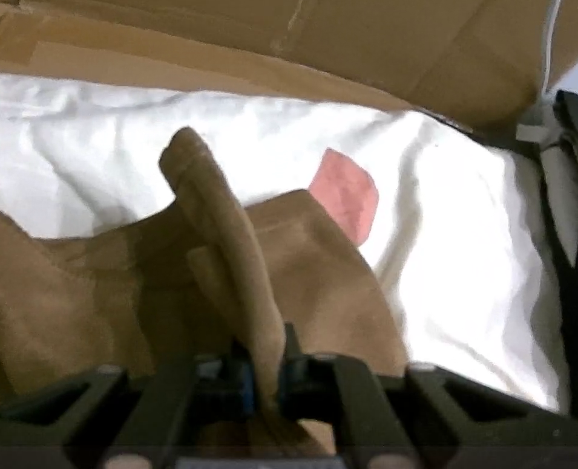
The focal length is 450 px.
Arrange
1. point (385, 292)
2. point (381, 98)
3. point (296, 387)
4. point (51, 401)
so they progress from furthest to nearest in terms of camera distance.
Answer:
point (381, 98) > point (385, 292) > point (296, 387) > point (51, 401)

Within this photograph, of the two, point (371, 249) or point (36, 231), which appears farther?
point (371, 249)

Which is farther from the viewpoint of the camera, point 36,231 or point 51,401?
point 36,231

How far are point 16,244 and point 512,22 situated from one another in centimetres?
34.6

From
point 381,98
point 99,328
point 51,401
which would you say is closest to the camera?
point 51,401

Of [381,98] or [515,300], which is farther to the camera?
[381,98]

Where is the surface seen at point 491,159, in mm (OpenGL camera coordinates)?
(155, 57, -318)

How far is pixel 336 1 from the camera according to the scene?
0.29 m

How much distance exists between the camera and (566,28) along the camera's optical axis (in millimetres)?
277

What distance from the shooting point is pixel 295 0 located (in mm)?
287

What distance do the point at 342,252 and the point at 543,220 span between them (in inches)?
8.58

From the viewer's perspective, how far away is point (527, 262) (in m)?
0.29

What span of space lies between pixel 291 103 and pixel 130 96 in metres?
0.10

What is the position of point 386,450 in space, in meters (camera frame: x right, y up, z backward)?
(0.015, -0.033, -0.063)

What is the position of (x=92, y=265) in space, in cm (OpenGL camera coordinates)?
(-7.9, -1.3, -17.0)

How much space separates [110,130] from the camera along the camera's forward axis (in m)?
0.23

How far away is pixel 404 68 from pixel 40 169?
27.2 centimetres

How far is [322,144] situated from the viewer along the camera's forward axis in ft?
0.90

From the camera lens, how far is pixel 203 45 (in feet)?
1.00

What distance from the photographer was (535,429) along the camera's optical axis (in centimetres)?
6.6

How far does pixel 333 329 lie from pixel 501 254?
17.6 centimetres

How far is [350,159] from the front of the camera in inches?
10.92

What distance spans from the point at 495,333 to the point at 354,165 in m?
0.14
